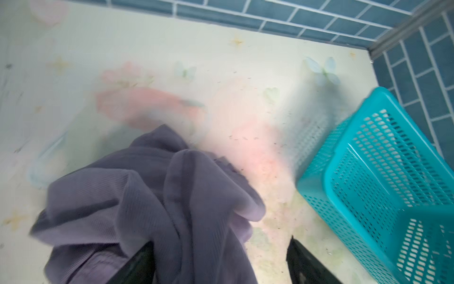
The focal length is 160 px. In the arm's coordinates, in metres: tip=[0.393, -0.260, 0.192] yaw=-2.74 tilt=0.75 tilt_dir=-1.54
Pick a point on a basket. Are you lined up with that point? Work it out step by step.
Basket: at (343, 172)
Going straight down, the gripper lands at: (188, 205)
Error right in the image ≈ 0.353 m
Error up in the image ≈ 0.056 m
Image right, in the arm's axes = (cos(yaw), sin(yaw)) = (cos(-2.74), sin(-2.74)) = (-0.920, -0.391)
Image up, in the arm's axes = (-sin(yaw), cos(yaw)) = (0.391, -0.920)
Move = error right × image right + error up × image up = 0.353 × (-0.920, -0.391) + 0.056 × (0.391, -0.920) = (-0.303, -0.190) m
Target = tip + move = (0.393, -0.260) + (-0.303, -0.190) = (0.090, -0.450) m
Length of the move = √((-0.303)² + (-0.190)²) = 0.358 m
Lined up (within 0.02 m)? 0.358 ≥ 0.02, so no
